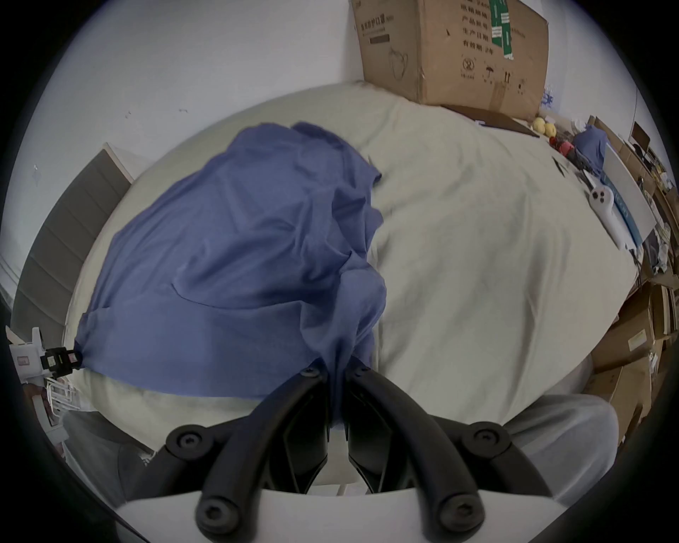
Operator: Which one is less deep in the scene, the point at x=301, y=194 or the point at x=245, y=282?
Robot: the point at x=245, y=282
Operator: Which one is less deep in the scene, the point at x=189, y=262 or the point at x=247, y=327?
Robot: the point at x=247, y=327
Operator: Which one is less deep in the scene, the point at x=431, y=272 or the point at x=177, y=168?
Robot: the point at x=431, y=272
